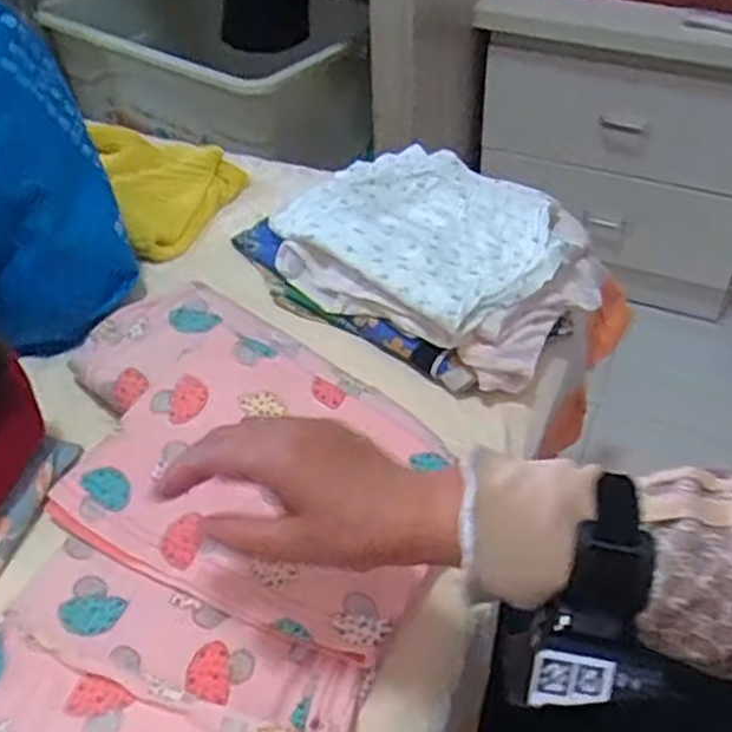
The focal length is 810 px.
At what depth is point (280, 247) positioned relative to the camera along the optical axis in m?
0.681

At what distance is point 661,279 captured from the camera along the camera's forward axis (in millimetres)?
1353

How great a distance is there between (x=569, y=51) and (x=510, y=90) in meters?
0.104

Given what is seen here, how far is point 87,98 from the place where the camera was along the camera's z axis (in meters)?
1.309

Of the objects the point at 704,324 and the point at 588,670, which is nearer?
the point at 588,670

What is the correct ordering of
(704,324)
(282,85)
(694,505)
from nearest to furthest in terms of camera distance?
1. (694,505)
2. (282,85)
3. (704,324)

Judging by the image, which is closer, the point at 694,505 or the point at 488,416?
the point at 694,505

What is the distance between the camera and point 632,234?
1.305 m

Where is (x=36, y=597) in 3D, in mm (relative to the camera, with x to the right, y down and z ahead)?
(-196, 138, 498)

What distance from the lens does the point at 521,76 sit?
3.850ft

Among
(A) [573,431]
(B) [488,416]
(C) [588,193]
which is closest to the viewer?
(B) [488,416]

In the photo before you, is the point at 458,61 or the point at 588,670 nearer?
the point at 588,670

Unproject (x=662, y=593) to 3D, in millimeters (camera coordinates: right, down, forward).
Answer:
(128, 97, 345)

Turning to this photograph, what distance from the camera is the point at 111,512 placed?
523 millimetres

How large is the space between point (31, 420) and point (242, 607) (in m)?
0.181

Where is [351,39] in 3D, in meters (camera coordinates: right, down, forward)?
(-0.022, -0.500, 1.215)

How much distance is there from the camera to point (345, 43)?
48.09 inches

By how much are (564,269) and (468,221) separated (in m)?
0.090

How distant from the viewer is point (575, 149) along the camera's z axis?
1.214 m

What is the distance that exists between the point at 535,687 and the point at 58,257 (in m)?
0.453

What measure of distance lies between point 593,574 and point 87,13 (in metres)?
1.304

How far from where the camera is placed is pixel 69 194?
1.974ft

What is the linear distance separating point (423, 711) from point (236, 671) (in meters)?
0.110
